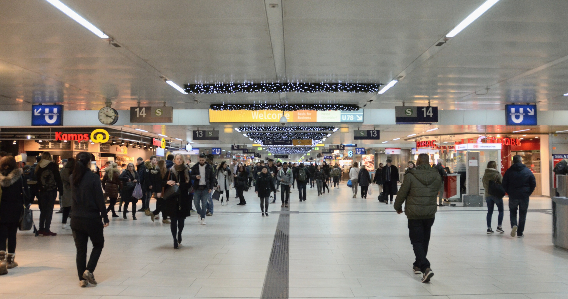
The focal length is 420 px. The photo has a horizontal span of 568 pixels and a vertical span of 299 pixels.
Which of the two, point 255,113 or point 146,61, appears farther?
point 255,113

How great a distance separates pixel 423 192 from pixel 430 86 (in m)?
6.51

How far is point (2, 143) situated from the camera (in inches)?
837

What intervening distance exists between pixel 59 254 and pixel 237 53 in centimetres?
451

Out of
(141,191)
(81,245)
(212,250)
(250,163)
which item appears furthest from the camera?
(250,163)

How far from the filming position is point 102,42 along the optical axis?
23.6 ft

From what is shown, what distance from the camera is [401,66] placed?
891 cm

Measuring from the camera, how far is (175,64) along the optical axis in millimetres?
8727

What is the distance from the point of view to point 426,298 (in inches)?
176

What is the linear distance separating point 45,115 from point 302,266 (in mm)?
11166

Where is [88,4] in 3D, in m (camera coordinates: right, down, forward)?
(-2.59, -1.92, 5.59)

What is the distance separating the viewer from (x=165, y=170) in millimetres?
7215

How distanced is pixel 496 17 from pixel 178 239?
5961 mm

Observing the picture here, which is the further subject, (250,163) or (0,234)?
(250,163)

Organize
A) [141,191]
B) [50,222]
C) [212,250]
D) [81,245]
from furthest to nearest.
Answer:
[141,191], [50,222], [212,250], [81,245]

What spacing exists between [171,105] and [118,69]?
5.05 metres

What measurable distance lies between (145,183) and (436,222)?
7503 mm

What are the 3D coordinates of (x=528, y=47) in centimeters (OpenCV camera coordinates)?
(429, -179, 744)

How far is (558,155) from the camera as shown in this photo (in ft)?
64.1

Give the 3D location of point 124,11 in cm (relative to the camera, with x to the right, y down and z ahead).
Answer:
(-221, -190, 584)

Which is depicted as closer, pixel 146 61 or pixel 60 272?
pixel 60 272

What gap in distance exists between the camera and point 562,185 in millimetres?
8227

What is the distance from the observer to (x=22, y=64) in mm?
8609
